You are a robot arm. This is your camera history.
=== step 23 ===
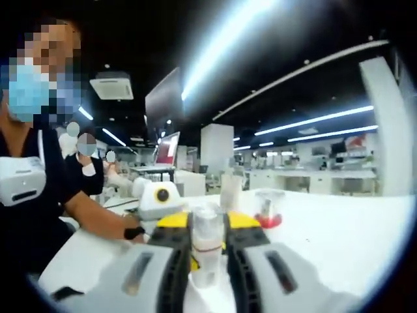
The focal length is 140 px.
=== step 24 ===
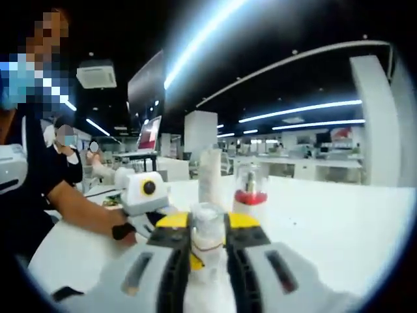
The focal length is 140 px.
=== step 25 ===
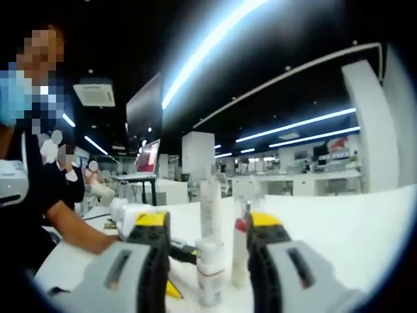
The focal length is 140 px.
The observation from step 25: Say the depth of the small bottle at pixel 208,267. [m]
0.12
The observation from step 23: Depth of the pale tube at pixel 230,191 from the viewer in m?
0.23
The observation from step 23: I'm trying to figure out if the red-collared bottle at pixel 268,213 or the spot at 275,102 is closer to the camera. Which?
red-collared bottle at pixel 268,213
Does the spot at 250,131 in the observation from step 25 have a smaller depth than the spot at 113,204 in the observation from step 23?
no
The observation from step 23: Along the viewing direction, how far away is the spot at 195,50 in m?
1.72
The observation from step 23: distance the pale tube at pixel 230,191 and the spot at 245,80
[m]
2.97
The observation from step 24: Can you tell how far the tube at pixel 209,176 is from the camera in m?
0.21
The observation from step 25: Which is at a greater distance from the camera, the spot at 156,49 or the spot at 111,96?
spot at 111,96
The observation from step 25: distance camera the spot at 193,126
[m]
5.11
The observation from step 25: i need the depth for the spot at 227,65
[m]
2.05
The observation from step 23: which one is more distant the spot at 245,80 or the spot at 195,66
spot at 245,80
